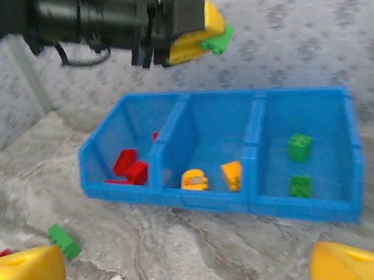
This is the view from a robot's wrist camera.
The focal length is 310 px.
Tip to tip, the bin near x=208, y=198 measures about 17.8 in.
